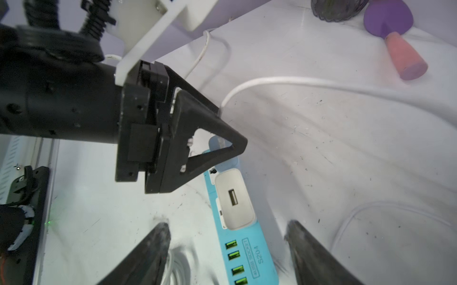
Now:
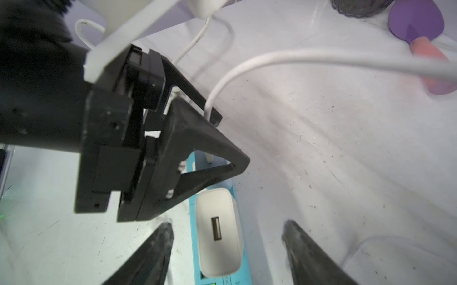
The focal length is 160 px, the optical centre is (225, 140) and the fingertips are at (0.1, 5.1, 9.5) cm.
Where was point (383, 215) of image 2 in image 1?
[370, 186]
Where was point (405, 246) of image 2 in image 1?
[391, 209]
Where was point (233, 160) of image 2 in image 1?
[232, 140]
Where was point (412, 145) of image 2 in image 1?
[391, 125]
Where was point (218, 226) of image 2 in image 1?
[234, 195]
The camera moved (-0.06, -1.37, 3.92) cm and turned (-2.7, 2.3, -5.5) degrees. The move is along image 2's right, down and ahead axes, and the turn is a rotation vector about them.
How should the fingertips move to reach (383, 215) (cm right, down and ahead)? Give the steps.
Match in image 1: (370, 186)
Lens distortion: small
With the camera's turn undone = (370, 186) rotated by (2.7, -2.3, 5.5) degrees = (352, 189)
Disparity in x = 352 - 383 = -31 px
Pixels from centre = 352 - 225 = 127 px
Depth = (focal length * move right - pixels from centre * move ahead) / disparity = (160 * (-0.06) - 127 * 3.92) / (-31) = (-9.6 - 497.84) / (-31) = -507.44 / (-31) = 16.4 cm
Right of the camera ~ 16.2 cm
Down from the camera ~ 7.2 cm
Offset = (right, down, depth) - fingertips = (16.2, 7.2, 16.4) - (0.1, 5.1, 9.5) = (16.1, 2.1, 6.9) cm
Is that point where the fingertips would close? no
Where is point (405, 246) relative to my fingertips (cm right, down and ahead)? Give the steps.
Match in image 1: (391, 209)
Lens distortion: small
With the camera's turn undone = (391, 209) rotated by (2.7, -2.3, 5.5) degrees = (369, 212)
Disparity in x = 369 - 405 = -36 px
Pixels from centre = 369 - 225 = 144 px
Depth = (focal length * move right - pixels from centre * move ahead) / disparity = (160 * (-0.06) - 144 * 3.92) / (-36) = (-9.6 - 564.48) / (-36) = -574.08 / (-36) = 15.9 cm
Right of the camera ~ 17.9 cm
Down from the camera ~ 9.9 cm
Offset = (right, down, depth) - fingertips = (17.9, 9.9, 15.9) - (0.1, 5.1, 9.5) = (17.8, 4.8, 6.4) cm
Is that point where the fingertips would close? no
